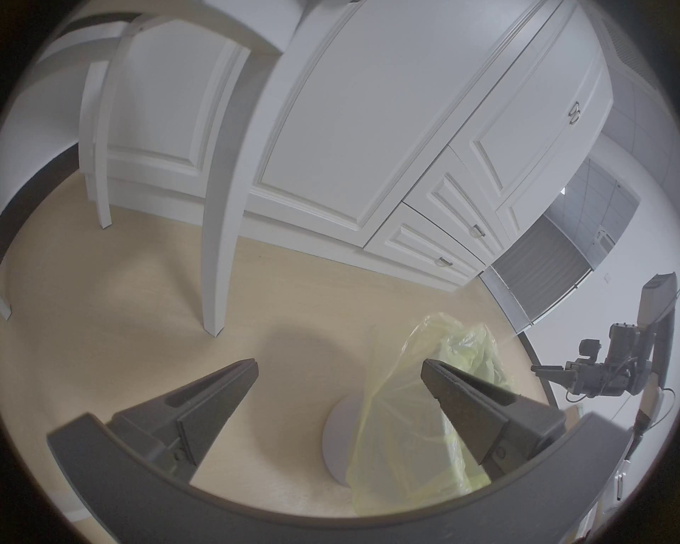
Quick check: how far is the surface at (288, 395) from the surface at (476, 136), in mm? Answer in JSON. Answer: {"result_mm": 689}
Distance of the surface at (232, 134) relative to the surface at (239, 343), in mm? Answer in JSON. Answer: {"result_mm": 295}
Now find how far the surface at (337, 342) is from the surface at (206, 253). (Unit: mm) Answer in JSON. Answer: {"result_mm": 315}
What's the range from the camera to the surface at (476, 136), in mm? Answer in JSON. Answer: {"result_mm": 321}
